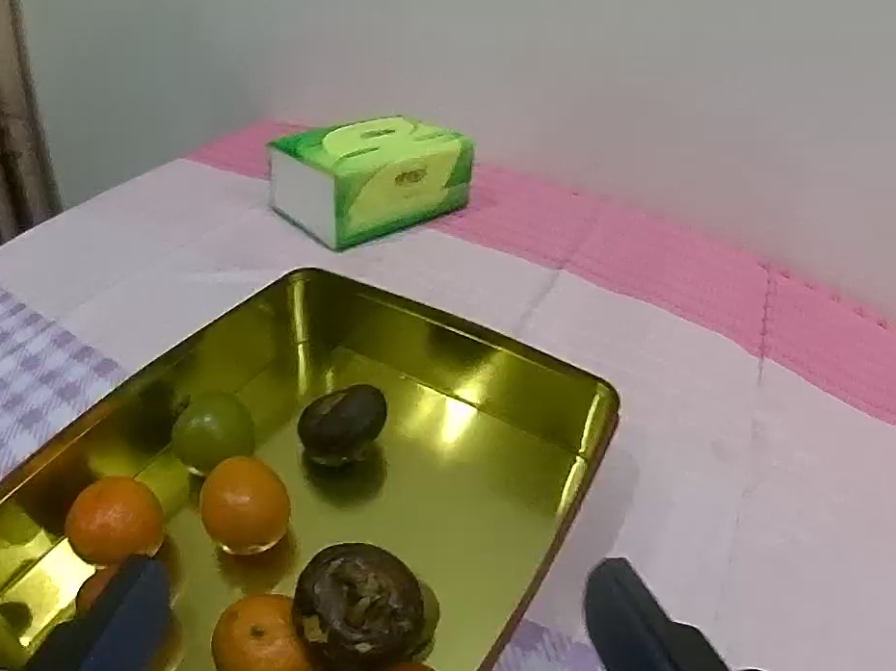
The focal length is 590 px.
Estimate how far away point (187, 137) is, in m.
0.772
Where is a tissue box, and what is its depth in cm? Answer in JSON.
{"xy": [353, 184], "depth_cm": 38.8}
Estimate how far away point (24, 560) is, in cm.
21.2
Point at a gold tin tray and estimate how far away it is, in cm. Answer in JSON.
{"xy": [492, 445], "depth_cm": 27.6}
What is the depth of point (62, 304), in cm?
36.9
